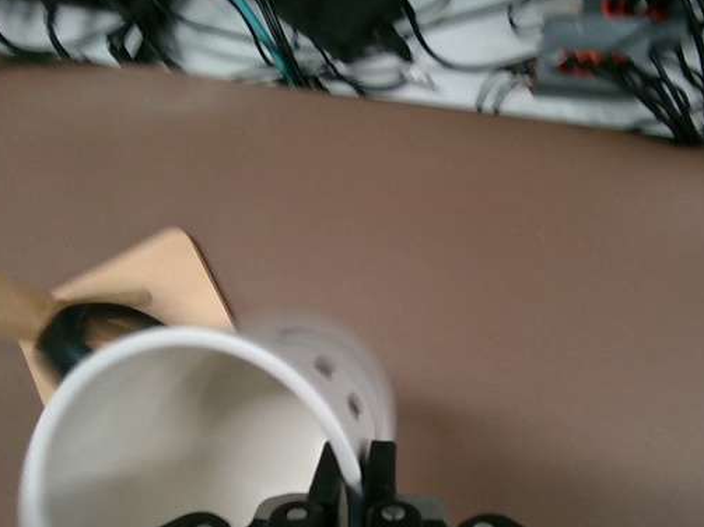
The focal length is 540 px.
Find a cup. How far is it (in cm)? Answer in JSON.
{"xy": [178, 421], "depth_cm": 19.5}
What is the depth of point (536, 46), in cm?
51.3
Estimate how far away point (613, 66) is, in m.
0.44
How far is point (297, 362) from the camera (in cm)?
14.1
